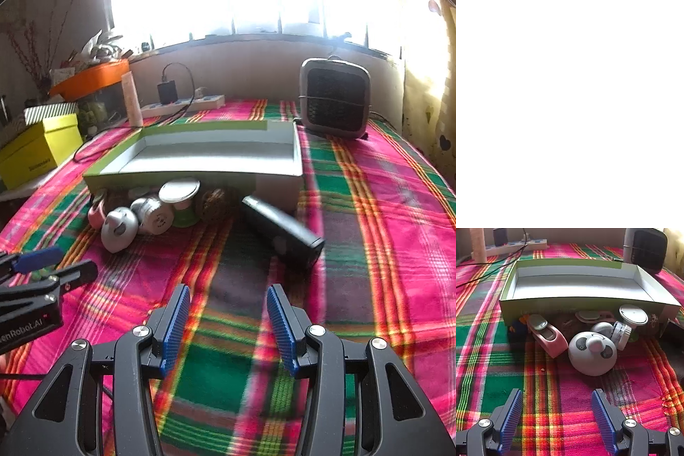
the white panda-faced round gadget near column 593, row 353 distance from viewpoint: 13.4 cm
closer to camera (the grey fan heater near column 645, row 246 vs the empty green-and-white shallow box near column 582, row 301): The empty green-and-white shallow box
the white knurled cap near column 625, row 338 depth from viewpoint: 14.6 cm
extra depth of the surface at column 551, row 233 over the surface at column 621, row 291: 27.4 cm
larger camera distance the surface at column 459, row 419 or the surface at column 635, row 255: The surface at column 635, row 255
distance from camera to the surface at column 664, row 364: 15.4 cm
the surface at column 601, row 400 distance from lens: 9.7 cm
